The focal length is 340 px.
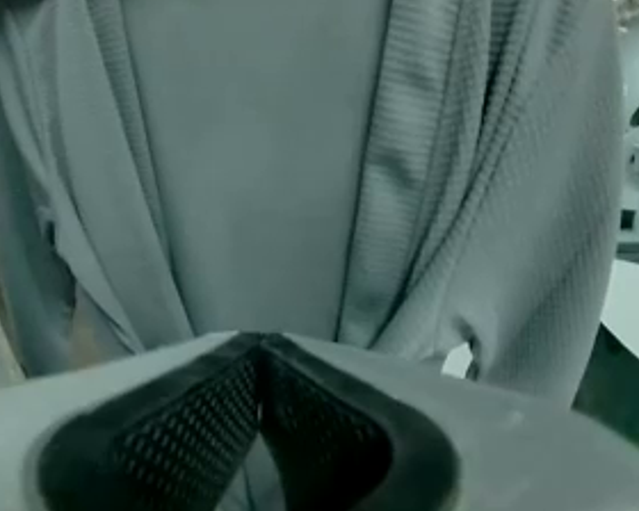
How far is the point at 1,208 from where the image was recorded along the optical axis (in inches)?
9.20

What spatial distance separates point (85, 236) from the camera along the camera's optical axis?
21.5 cm

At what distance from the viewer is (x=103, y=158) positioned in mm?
200

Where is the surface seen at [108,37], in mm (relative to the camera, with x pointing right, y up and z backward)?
(-138, 137, -167)

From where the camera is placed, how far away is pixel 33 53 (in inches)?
6.65

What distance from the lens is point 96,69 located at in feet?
0.572

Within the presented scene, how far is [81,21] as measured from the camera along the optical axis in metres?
0.159

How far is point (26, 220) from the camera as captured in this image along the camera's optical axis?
239 mm

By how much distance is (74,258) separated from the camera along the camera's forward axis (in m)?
0.218

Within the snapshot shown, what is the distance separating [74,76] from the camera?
0.174m
